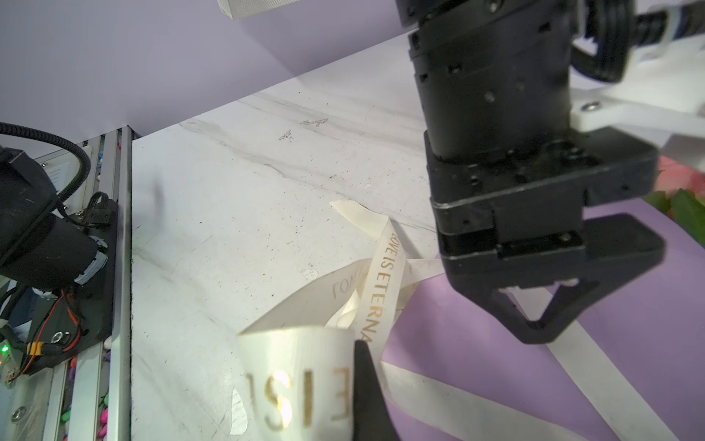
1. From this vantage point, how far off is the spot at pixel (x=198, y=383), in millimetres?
~209 millimetres.
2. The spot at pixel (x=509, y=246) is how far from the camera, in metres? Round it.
~0.09 metres.
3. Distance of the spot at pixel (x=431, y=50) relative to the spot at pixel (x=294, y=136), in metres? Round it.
~0.34 metres.
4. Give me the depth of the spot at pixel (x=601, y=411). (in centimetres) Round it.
~15 centimetres.
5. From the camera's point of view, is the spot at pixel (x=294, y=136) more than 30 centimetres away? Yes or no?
Yes.
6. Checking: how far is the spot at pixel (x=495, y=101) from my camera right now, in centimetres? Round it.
~9 centimetres.
